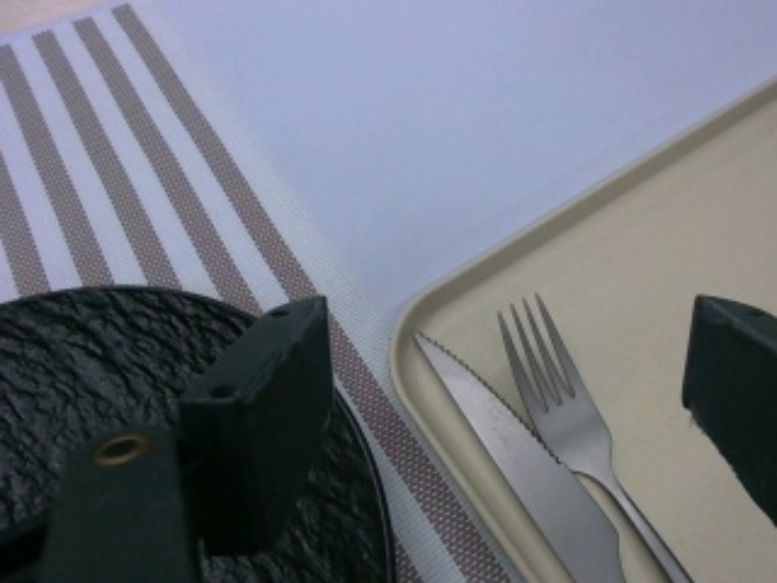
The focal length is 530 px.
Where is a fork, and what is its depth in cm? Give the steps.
Location: (566, 419)
Edges: (565, 462), (610, 438)
Apparent size = √((610 − 565)² + (462 − 438)²) = 51 px
Real size ≈ 1.9 cm
Depth = focal length × real size ÷ apparent size = 530 × 1.9 ÷ 51 = 19.7 cm
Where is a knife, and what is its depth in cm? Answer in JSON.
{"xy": [579, 530], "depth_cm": 17.3}
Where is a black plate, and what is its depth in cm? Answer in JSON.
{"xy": [78, 360], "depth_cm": 18.6}
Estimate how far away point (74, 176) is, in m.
0.251
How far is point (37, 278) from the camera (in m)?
0.220
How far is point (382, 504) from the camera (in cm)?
15.4
